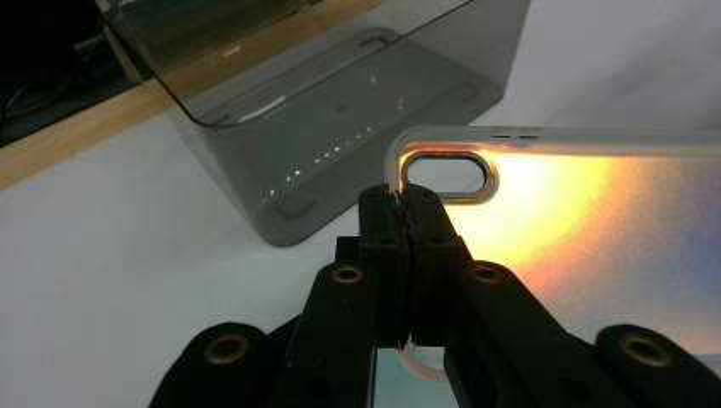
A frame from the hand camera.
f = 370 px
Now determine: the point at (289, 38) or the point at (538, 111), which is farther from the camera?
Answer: the point at (289, 38)
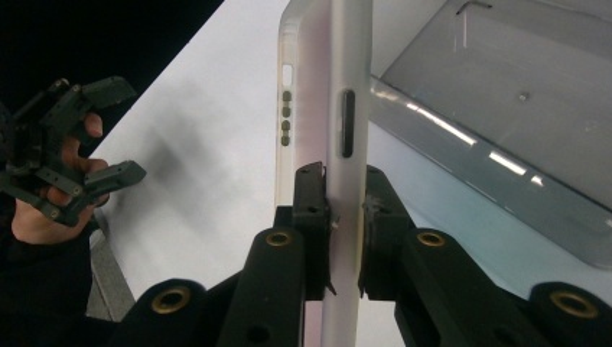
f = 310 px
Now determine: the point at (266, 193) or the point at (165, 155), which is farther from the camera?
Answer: the point at (165, 155)
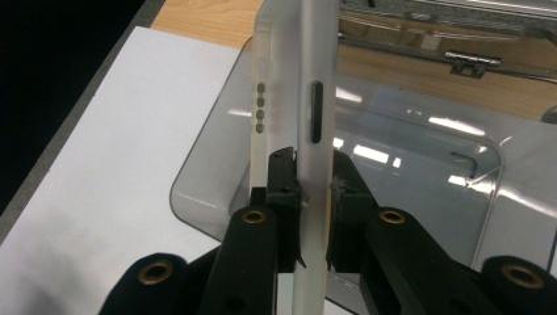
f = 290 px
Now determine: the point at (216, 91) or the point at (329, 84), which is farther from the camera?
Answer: the point at (216, 91)
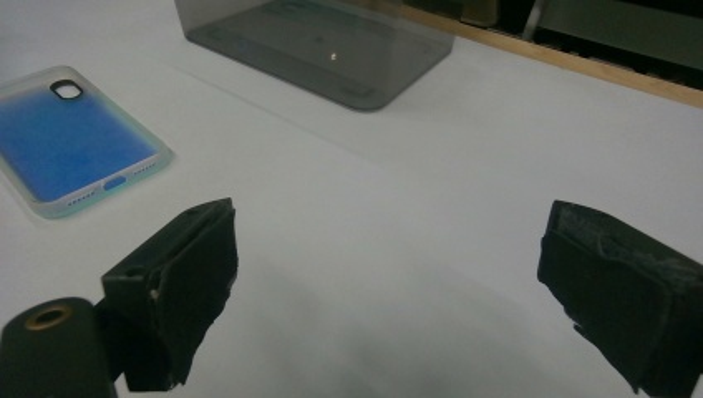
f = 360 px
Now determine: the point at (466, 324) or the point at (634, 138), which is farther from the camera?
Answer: the point at (634, 138)
